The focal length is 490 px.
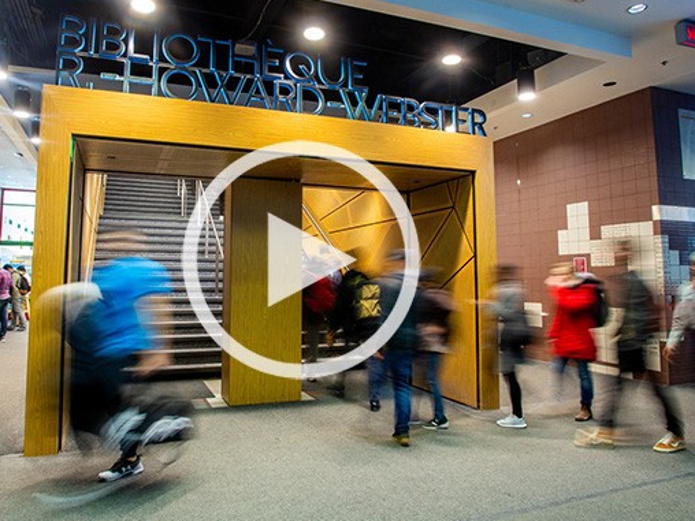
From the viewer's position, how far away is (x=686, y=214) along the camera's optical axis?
6662 millimetres

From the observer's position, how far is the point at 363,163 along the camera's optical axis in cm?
460

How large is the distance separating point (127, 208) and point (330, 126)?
6594 mm

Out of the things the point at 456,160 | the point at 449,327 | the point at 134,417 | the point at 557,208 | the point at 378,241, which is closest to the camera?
the point at 134,417

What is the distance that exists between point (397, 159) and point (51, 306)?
316 cm

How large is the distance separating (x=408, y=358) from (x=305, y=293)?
2.01m

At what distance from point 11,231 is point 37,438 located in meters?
14.9

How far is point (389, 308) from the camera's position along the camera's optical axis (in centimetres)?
385

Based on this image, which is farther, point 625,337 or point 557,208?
point 557,208

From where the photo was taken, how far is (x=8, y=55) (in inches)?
248

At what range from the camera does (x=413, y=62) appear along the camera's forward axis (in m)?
7.19

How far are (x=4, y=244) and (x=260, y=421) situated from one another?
48.8 feet

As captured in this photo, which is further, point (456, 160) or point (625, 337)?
point (456, 160)

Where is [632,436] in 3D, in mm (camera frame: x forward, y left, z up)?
(4223, -2272, -1420)

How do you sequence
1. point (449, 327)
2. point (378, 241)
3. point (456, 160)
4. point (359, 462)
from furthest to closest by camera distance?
point (378, 241) → point (456, 160) → point (449, 327) → point (359, 462)

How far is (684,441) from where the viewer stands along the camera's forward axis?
13.5 feet

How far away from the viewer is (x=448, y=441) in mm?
3987

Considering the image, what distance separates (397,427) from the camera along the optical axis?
3.87 meters

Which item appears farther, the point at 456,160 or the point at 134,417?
the point at 456,160

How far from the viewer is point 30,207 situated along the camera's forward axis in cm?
1524

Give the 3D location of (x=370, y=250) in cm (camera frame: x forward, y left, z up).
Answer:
(676, -28, 13)

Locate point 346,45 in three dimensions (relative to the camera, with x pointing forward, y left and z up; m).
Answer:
(6.61, 0.03, 2.86)

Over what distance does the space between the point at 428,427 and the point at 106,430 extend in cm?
265
